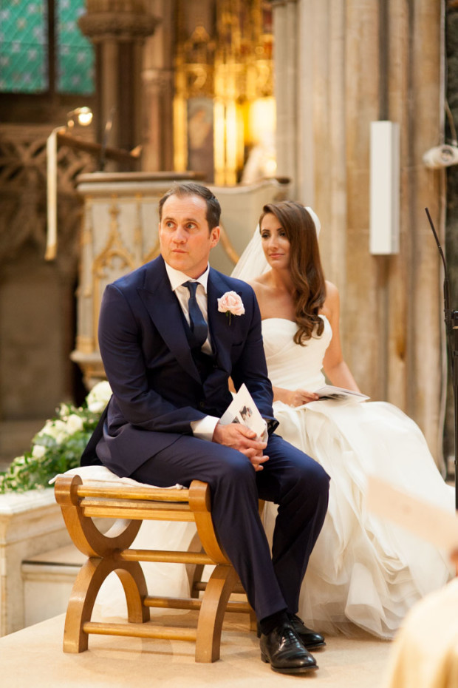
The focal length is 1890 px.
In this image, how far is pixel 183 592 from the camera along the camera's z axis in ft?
25.2

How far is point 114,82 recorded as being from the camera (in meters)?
24.4

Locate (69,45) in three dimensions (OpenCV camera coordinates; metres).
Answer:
(-2.38, -4.43, 28.16)

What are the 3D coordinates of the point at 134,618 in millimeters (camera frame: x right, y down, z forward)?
(-350, 1010, 6992)

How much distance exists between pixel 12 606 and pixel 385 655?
3464 millimetres

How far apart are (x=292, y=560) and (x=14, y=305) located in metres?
21.3

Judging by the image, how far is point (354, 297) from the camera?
40.8 ft

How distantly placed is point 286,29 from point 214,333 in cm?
1017

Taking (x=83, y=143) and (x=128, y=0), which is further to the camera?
(x=128, y=0)

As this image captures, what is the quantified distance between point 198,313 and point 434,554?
129 cm

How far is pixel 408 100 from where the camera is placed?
483 inches

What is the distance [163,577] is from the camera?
7.87m

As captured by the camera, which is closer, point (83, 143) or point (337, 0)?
point (337, 0)

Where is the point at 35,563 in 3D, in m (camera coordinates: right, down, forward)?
(-0.96, 1.08, 9.38)

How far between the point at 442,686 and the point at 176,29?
2341 centimetres

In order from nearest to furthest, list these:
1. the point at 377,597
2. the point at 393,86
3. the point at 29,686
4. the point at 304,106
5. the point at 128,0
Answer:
the point at 29,686, the point at 377,597, the point at 393,86, the point at 304,106, the point at 128,0

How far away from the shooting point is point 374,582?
6.87 metres

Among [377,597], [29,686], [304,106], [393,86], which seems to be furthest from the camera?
[304,106]

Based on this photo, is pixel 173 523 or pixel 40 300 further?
pixel 40 300

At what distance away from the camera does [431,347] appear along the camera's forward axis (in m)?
12.4

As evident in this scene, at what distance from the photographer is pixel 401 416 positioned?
800 centimetres

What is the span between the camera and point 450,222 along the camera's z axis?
12.3 metres

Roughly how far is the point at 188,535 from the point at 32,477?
238 cm
